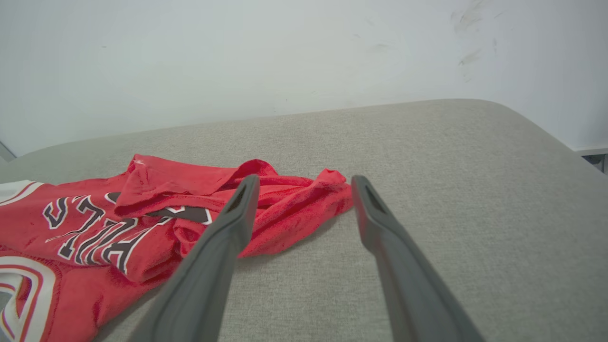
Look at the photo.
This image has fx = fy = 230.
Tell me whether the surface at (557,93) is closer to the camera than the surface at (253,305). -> No.
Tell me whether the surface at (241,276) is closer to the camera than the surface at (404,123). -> Yes.
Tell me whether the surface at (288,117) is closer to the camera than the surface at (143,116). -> Yes.
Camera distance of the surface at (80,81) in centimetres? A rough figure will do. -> 60 cm.
